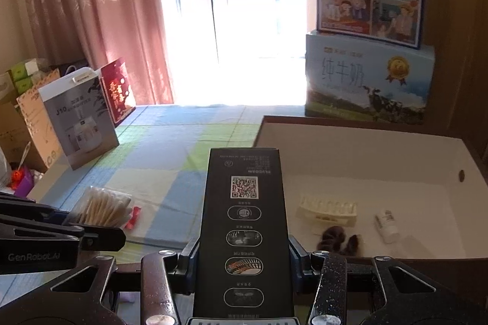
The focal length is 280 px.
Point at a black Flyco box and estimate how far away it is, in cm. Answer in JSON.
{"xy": [242, 280], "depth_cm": 10.7}
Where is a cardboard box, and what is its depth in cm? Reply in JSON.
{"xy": [358, 79], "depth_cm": 53.5}
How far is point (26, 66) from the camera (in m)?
1.087
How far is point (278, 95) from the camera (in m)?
1.809
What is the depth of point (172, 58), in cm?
152.3
